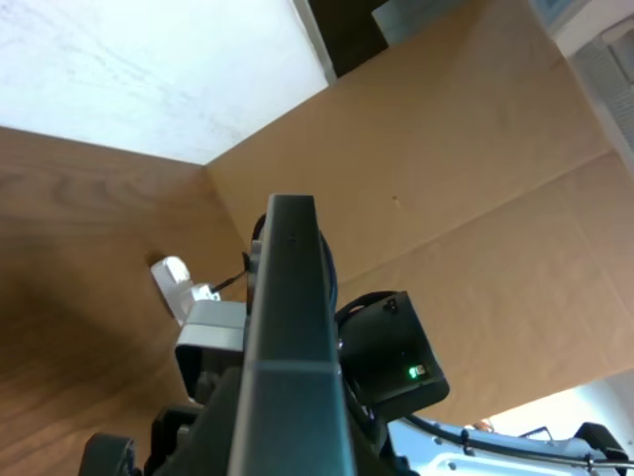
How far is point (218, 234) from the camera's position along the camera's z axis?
3.089 feet

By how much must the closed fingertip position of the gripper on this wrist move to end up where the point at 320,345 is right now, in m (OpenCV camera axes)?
(0.010, -0.016, -0.022)

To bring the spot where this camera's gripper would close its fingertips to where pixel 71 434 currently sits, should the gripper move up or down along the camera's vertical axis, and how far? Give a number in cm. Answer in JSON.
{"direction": "down", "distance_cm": 14.5}

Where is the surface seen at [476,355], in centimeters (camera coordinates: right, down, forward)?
(33.3, 24.7, 93.6)

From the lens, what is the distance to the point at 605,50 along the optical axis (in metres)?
3.107

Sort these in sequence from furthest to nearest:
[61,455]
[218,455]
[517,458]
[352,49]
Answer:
[352,49], [61,455], [517,458], [218,455]

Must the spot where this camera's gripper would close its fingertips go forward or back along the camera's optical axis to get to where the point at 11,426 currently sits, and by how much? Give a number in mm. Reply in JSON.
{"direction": "forward", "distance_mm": 227}

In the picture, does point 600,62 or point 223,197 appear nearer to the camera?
point 223,197

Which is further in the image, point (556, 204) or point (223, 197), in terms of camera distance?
point (223, 197)

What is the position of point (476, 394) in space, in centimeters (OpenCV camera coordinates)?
(33.2, 32.9, 93.1)

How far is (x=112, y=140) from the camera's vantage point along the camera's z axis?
0.664 meters

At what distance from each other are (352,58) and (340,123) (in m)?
0.145

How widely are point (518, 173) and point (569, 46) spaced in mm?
2702

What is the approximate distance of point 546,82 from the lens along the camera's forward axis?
35.25 inches

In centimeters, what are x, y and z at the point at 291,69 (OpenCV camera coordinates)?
(-4.9, -31.0, 78.7)

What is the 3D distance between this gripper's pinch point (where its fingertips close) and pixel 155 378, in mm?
481

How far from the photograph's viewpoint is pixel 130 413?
449mm

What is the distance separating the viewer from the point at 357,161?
0.985 m

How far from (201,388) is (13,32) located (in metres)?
0.385

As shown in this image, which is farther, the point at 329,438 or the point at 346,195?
the point at 346,195

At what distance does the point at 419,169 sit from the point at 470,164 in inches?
4.09

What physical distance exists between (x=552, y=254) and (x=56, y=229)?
0.889 m

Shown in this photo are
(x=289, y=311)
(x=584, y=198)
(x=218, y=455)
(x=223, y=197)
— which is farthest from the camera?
(x=223, y=197)

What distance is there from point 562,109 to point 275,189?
61.8 centimetres

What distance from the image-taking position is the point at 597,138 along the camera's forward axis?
0.879m

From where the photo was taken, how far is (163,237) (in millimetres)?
707

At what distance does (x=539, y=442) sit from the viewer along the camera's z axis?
13.48 inches
